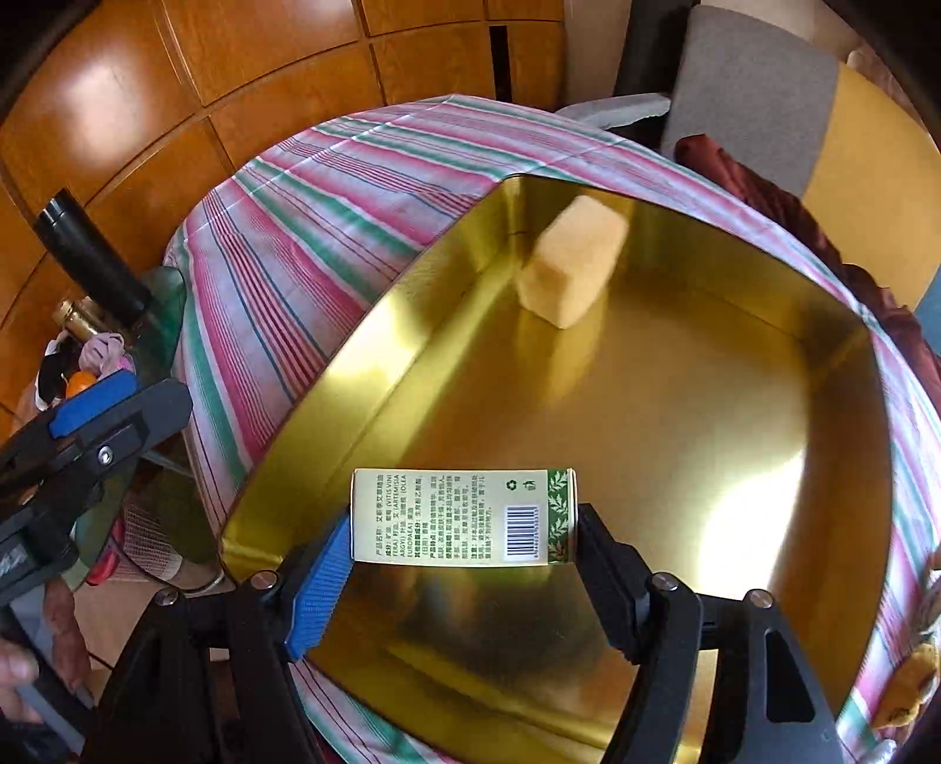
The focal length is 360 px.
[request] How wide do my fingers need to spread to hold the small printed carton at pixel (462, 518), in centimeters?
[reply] The breadth of the small printed carton at pixel (462, 518) is about 3.0 cm.
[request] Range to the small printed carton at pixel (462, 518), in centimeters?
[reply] The estimated depth of the small printed carton at pixel (462, 518) from the camera is 10.4 cm.
